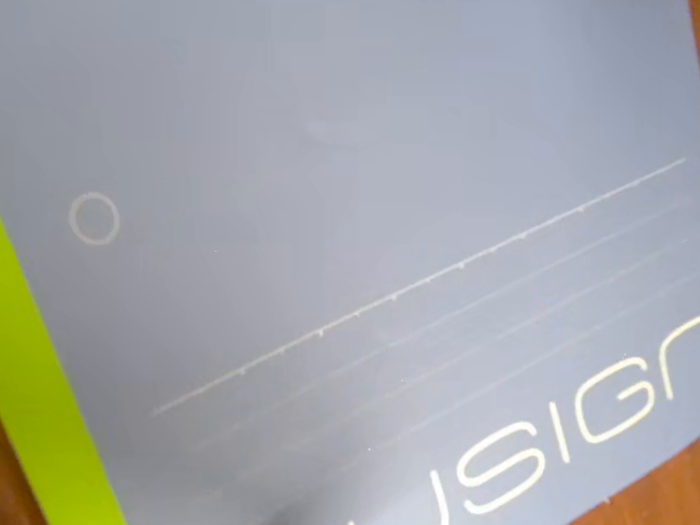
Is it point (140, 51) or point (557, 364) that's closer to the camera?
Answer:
Point (140, 51), by the look of it.
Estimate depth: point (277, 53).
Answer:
It's 117 mm away.
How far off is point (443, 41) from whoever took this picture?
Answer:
131 mm or so.
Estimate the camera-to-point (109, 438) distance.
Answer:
About 107 mm from the camera.
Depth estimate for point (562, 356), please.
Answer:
Roughly 149 mm.
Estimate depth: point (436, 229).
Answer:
Roughly 132 mm from the viewpoint.
